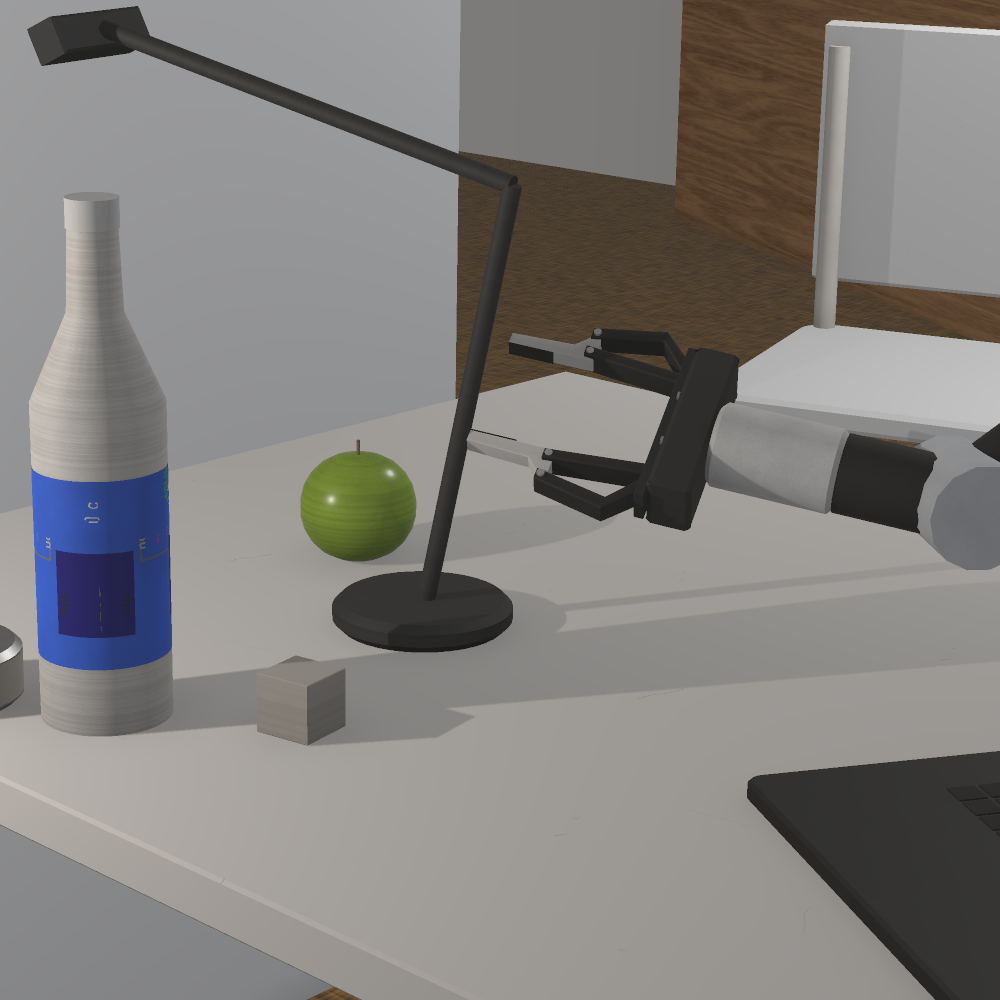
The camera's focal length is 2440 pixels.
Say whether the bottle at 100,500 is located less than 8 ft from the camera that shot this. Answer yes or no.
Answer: Yes.
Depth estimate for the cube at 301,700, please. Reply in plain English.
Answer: Close to 4.5 ft.
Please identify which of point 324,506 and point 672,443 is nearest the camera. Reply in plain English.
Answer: Point 672,443, it seems.
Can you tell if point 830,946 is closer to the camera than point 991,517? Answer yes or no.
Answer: Yes.
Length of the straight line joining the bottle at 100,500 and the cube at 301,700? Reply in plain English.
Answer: Roughly 0.5 ft.
